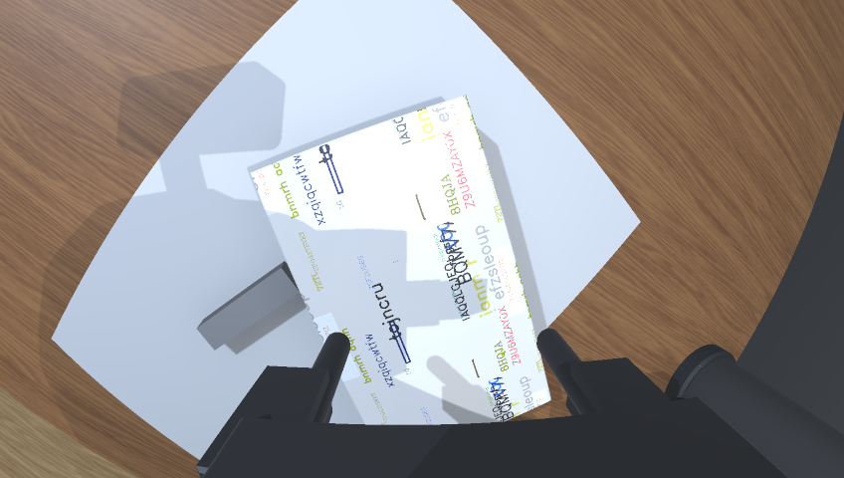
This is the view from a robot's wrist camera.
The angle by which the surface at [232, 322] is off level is 0 degrees.
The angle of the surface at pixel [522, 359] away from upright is 90 degrees.
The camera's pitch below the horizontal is 74 degrees.
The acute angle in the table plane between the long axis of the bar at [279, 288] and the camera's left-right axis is 32 degrees.
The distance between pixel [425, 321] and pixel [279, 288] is 4 inches.
